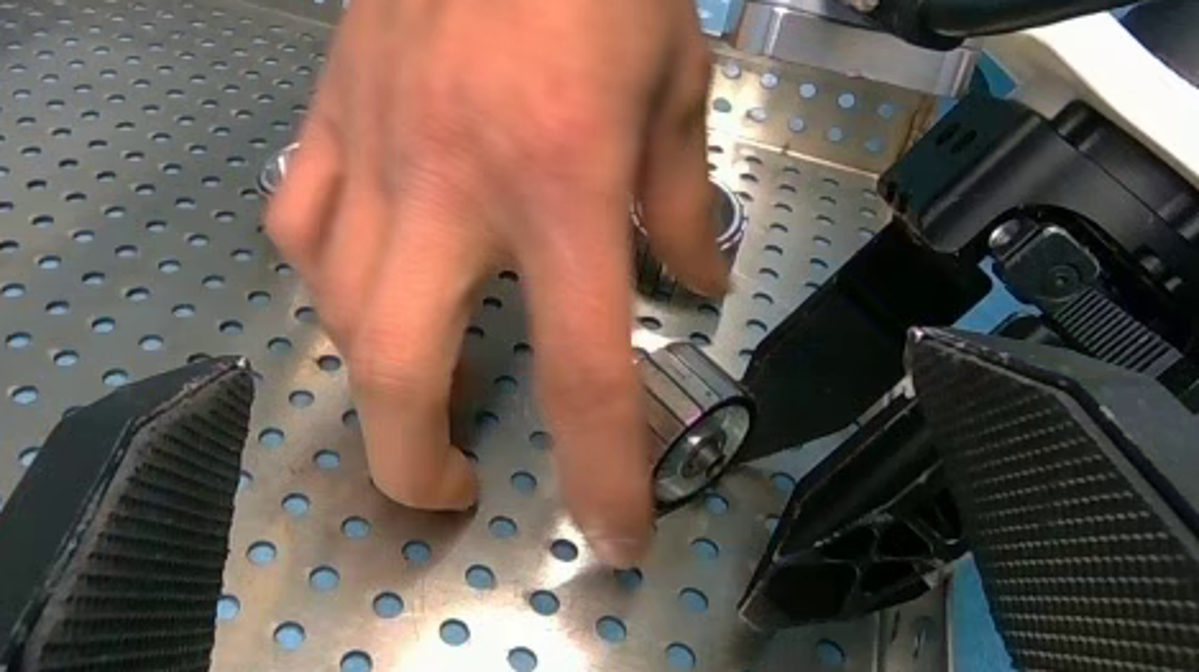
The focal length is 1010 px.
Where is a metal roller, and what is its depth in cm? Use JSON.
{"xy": [701, 417], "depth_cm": 22.4}
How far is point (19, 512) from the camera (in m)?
0.071
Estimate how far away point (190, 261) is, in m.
0.307
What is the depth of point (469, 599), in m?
0.220
